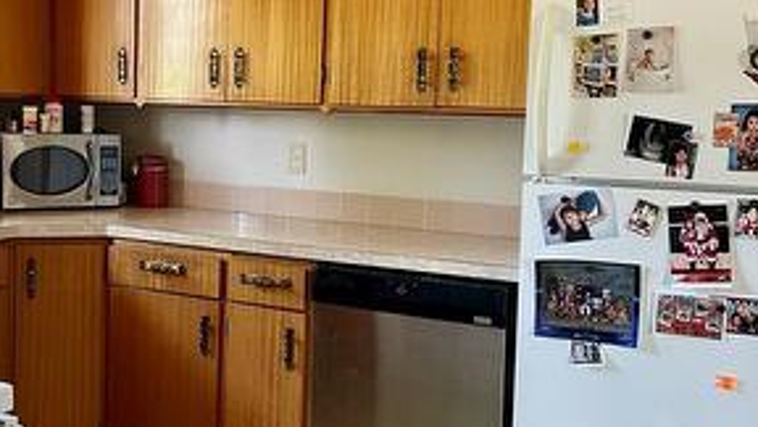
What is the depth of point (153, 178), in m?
3.760
